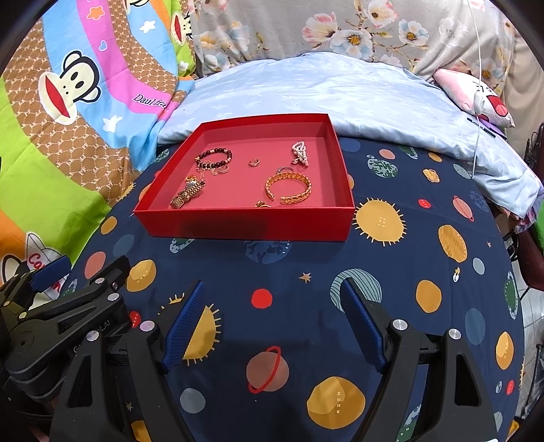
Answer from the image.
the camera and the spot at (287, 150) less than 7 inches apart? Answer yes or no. No.
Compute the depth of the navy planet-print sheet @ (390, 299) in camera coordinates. 6.5 inches.
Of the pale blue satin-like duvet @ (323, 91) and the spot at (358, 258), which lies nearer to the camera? The spot at (358, 258).
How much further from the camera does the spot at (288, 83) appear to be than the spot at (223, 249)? 12.7 inches.
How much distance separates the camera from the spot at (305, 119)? 13.2 inches.
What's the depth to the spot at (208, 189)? 11.4 inches.
